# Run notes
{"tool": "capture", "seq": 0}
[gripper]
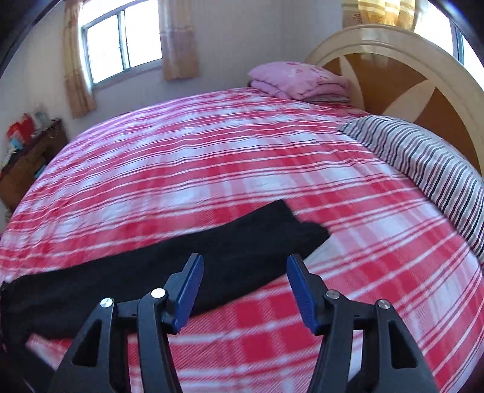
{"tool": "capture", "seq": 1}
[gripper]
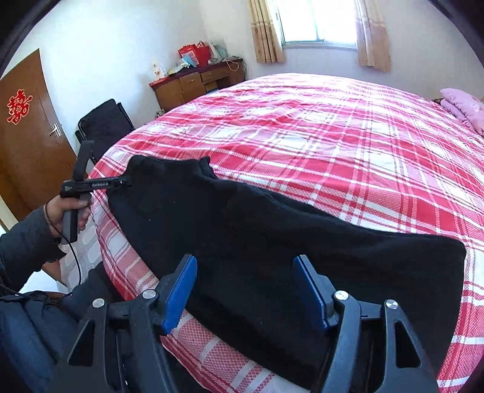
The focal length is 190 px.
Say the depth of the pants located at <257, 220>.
About 18.5 centimetres
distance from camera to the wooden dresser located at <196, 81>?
About 160.2 centimetres
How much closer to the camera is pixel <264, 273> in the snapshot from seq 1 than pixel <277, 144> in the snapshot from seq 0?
29.4 centimetres
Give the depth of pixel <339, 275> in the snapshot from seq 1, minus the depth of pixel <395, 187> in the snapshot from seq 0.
-18.5 centimetres
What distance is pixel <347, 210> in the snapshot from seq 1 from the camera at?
About 17.6 centimetres
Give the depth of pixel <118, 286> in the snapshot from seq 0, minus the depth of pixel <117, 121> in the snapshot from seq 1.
-126.9 centimetres
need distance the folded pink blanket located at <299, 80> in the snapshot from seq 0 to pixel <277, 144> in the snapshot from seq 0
About 54.2 centimetres
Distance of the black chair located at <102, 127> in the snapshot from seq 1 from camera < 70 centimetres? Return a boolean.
False
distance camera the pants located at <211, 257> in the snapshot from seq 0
About 23.4 centimetres
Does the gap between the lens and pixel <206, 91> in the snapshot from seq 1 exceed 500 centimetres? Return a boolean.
False
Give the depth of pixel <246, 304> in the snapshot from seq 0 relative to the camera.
About 18.5 centimetres
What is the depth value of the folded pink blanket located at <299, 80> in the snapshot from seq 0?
About 69.9 centimetres
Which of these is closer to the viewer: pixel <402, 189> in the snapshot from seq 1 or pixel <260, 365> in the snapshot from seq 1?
Pixel <260, 365> in the snapshot from seq 1
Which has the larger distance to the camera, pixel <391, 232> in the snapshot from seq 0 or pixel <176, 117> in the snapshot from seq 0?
Pixel <176, 117> in the snapshot from seq 0
